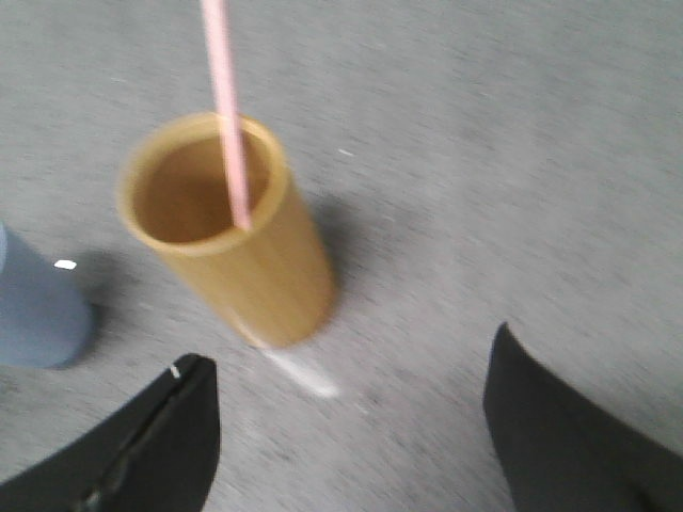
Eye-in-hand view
Prompt: Could you estimate how far point [549, 399] is from the camera?
[A] 0.088 metres [B] 0.157 metres
Response: A

Prompt: Depth ordering question: point [665, 145] in front of point [270, 28] relative to the camera?
[A] No [B] Yes
Response: B

Prompt: What's the camera's distance to point [408, 30]?
[A] 0.812 metres [B] 0.474 metres [C] 0.277 metres
Response: B

Prompt: Say the depth of point [488, 244].
[A] 0.090 metres [B] 0.707 metres [C] 0.355 metres [D] 0.178 metres
Response: C

